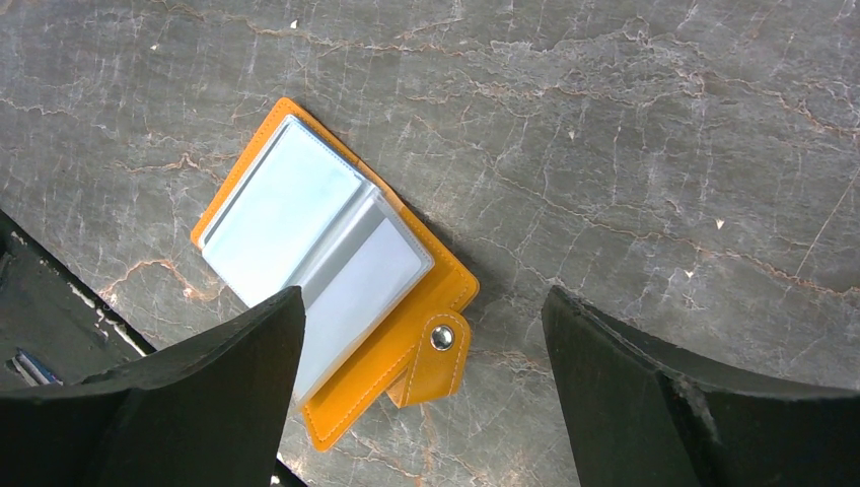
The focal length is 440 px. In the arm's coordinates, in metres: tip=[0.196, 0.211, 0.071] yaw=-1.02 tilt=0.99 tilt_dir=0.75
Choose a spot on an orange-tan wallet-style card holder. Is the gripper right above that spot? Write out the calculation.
Orange-tan wallet-style card holder: at (407, 360)
Spot straight below the gripper: (450, 291)
Gap right in the picture ≈ -0.019 m
Gap up in the picture ≈ -0.029 m
Picture right, in the arm's axes = (cos(yaw), sin(yaw)) = (cos(-1.02), sin(-1.02)) = (0.523, -0.852)
Picture up, in the arm's axes = (-sin(yaw), cos(yaw)) = (0.852, 0.523)
Move = gap right * picture right + gap up * picture up = -0.019 * (0.523, -0.852) + (-0.029) * (0.852, 0.523) = (-0.035, 0.001) m
Goal = tip + move = (0.196, 0.211) + (-0.035, 0.001) = (0.161, 0.212) m
Distance to move = sqrt((-0.035)^2 + 0.001^2) = 0.035 m
Lined up (within 0.02 m)? 0.035 >= 0.02, so no
